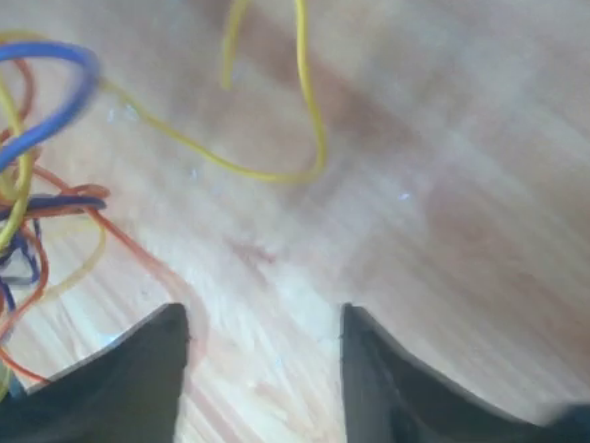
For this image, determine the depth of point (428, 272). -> 0.161 meters
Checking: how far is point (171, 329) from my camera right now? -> 0.126 meters
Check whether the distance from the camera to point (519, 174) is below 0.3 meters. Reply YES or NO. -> YES
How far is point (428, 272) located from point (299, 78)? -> 0.068 meters
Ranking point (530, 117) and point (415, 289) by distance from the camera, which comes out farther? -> Point (415, 289)
